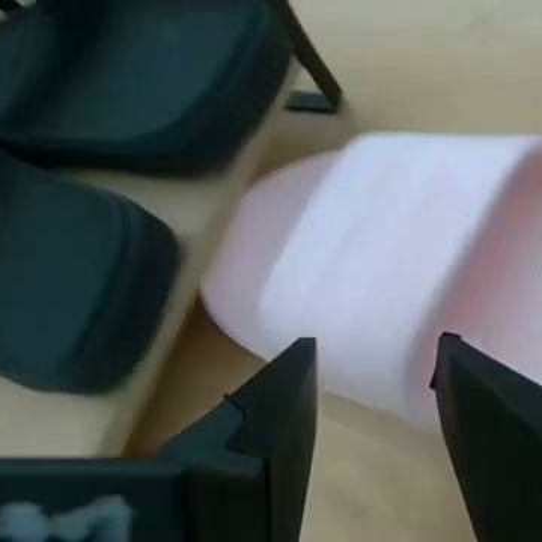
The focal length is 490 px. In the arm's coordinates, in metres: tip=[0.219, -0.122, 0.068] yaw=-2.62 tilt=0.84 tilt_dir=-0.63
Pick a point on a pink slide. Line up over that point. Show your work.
Pink slide: pixel (417, 235)
Going straight down, the gripper lands at: (403, 375)
Offset right in the image ≈ 0.007 m
Offset up in the image ≈ 0.040 m
Image right, in the arm's axes = (cos(yaw), sin(yaw)) = (cos(-2.62), sin(-2.62)) = (-0.867, -0.498)
Image up, in the arm's axes = (-sin(yaw), cos(yaw)) = (0.498, -0.867)
Move = offset right × image right + offset up × image up = 0.007 × (-0.867, -0.498) + 0.040 × (0.498, -0.867) = (0.014, -0.038) m
Goal = tip + move = (0.219, -0.122) + (0.014, -0.038) = (0.233, -0.160) m
Length of the move = √(0.014² + (-0.038)²) = 0.040 m
Already lined up (within 0.02 m)? 0.040 ≥ 0.02, so no
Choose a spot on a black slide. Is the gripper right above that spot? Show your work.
Black slide: pixel (12, 264)
Going straight down, the gripper lands at: (403, 375)
Offset right in the image ≈ -0.168 m
Offset up in the image ≈ 0.059 m
Image right, in the arm's axes = (cos(yaw), sin(yaw)) = (cos(-2.62), sin(-2.62)) = (-0.867, -0.498)
Image up, in the arm's axes = (-sin(yaw), cos(yaw)) = (0.498, -0.867)
Move = offset right × image right + offset up × image up = -0.168 × (-0.867, -0.498) + 0.059 × (0.498, -0.867) = (0.175, 0.033) m
Goal = tip + move = (0.219, -0.122) + (0.175, 0.033) = (0.394, -0.089) m
Length of the move = √(0.175² + 0.033²) = 0.178 m
Lined up (within 0.02 m)? 0.178 ≥ 0.02, so no
